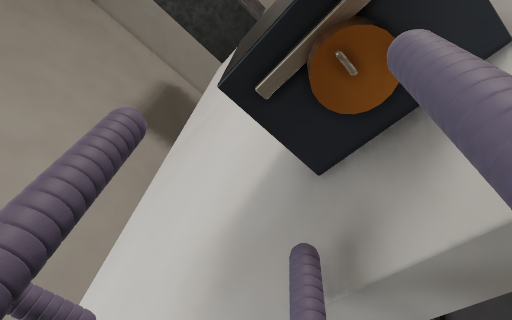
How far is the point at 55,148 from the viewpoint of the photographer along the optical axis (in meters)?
1.972

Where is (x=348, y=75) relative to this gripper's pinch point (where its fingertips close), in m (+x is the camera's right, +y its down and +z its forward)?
(0.044, -0.045, 0.033)

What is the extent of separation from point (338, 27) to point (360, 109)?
5.0cm

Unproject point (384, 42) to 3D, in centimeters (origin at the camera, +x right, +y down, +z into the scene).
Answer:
(6.9, -6.3, 16.2)

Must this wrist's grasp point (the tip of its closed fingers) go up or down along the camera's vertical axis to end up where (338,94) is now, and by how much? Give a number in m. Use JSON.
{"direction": "up", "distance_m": 0.036}

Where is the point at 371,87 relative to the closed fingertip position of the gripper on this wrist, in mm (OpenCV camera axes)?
(59, -39, 36)

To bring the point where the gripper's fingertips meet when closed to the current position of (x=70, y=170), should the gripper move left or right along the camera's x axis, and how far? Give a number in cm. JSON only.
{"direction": "left", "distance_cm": 6.5}

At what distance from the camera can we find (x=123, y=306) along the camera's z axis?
1.395 feet

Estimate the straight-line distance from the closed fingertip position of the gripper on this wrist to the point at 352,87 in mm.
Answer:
72

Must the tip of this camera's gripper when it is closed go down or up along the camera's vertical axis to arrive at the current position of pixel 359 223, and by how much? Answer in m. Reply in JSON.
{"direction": "down", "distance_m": 0.042}

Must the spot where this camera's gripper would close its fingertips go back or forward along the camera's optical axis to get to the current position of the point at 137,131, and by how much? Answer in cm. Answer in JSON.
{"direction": "back", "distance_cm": 1.8}

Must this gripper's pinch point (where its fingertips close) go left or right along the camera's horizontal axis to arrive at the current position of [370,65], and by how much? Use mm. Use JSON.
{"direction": "right", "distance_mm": 55}

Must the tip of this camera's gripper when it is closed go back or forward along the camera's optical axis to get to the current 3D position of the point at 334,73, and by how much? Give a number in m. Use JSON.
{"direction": "forward", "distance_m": 0.033}

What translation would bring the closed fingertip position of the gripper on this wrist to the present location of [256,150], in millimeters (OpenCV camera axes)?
(-8, -10, 267)

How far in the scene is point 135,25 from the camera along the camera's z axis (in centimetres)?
341.4

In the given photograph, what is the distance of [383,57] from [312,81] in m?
0.040

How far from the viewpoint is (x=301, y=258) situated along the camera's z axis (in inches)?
6.24

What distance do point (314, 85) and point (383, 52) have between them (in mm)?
40

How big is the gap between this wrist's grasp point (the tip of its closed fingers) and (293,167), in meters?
0.156

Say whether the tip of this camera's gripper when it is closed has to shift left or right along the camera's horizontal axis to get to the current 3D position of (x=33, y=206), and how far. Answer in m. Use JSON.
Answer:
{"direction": "left", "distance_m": 0.066}
